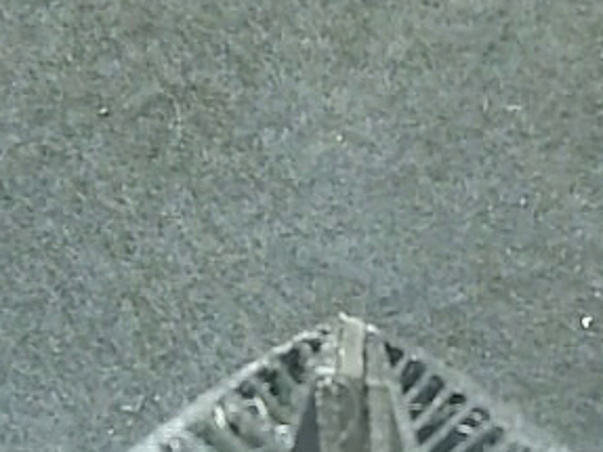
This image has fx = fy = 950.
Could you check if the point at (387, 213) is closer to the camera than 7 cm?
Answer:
nope
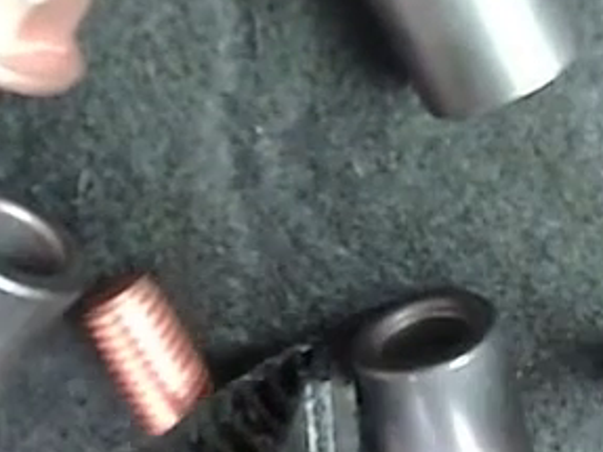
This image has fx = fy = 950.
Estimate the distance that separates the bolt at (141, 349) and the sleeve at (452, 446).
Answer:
4.2 cm
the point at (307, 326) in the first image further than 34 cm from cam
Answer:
nope
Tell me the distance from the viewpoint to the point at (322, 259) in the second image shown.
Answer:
12.8 cm
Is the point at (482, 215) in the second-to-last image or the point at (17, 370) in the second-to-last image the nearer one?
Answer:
the point at (482, 215) in the second-to-last image
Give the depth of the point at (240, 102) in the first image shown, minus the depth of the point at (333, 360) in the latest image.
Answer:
2.7 cm
